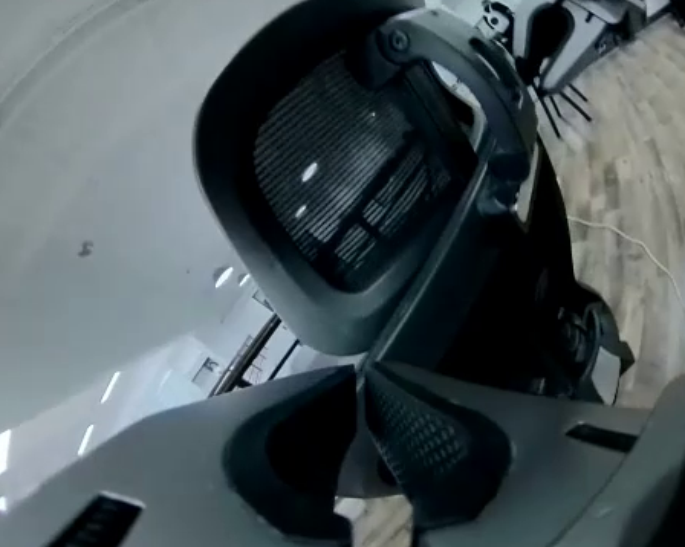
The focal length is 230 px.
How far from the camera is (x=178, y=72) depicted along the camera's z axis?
5.526ft

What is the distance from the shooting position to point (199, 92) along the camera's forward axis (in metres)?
2.116

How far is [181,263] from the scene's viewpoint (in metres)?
4.097

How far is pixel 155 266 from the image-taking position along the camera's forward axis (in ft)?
11.530

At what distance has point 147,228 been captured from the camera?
2.888 metres

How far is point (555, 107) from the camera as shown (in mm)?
1432

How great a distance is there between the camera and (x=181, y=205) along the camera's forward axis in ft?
10.568
